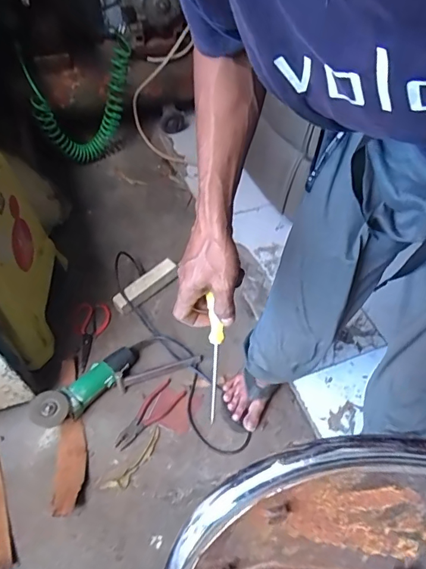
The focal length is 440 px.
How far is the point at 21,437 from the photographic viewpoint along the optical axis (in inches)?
38.43

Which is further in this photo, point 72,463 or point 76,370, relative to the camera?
point 76,370

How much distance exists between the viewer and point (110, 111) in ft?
5.07

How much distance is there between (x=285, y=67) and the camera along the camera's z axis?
31.2 centimetres

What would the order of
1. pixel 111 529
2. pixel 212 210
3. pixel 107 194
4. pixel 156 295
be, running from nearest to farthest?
pixel 212 210 < pixel 111 529 < pixel 156 295 < pixel 107 194

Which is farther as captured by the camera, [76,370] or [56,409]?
[76,370]

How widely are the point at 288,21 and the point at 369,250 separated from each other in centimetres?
37.8

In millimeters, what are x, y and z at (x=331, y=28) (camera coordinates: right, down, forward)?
(71, -153, 263)

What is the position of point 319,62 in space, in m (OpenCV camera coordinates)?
(0.072, -0.149, 0.296)

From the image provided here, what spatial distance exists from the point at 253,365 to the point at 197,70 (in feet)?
1.50

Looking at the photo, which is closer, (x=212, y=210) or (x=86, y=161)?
(x=212, y=210)

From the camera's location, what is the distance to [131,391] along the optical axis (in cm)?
106.0

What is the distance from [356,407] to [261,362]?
1.532 ft

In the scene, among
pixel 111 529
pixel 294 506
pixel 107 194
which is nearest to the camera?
pixel 294 506

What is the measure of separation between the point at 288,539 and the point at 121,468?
69.8 centimetres

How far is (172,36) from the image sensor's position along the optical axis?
1489 mm

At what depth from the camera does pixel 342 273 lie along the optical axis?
0.59 meters

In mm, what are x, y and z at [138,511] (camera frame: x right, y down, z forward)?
(-153, 467, 913)

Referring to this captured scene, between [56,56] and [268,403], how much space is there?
1240 mm

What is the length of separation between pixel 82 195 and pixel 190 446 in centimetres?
88.1

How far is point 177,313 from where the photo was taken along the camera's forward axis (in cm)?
54.0

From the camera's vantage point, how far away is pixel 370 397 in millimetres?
596

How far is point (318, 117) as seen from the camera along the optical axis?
349 millimetres
